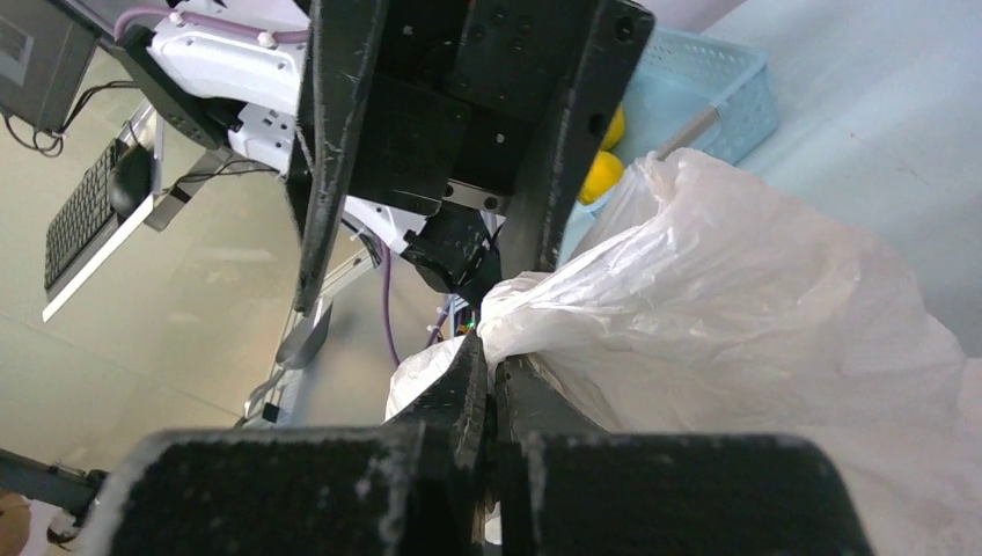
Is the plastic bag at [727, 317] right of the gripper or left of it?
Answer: right
